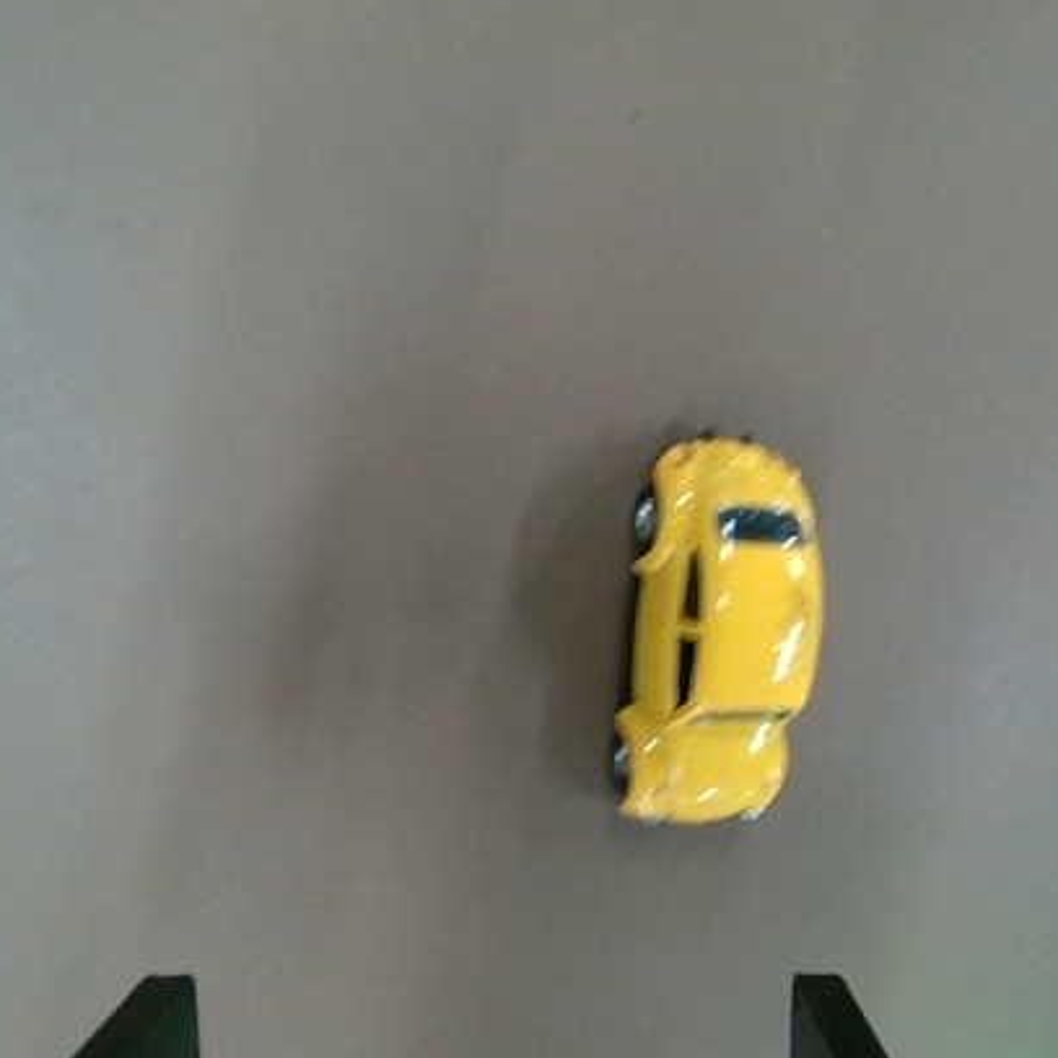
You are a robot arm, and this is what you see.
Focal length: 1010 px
Measured along its longest side, the car is about 0.10 metres.
The car measures 0.05 metres across.
